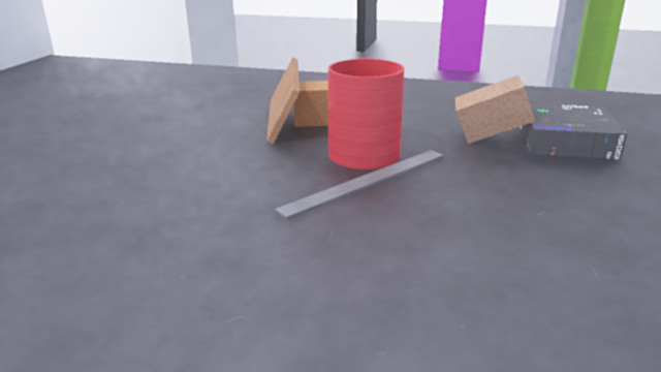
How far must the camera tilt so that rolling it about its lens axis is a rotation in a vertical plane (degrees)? 26
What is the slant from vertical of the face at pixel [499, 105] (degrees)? 0
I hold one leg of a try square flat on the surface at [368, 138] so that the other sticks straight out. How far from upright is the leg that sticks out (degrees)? 90
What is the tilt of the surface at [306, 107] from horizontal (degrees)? 90
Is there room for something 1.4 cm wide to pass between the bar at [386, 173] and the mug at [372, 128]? No.
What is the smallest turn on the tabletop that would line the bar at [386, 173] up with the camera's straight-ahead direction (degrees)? 51
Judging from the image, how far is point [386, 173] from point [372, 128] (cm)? 5.2
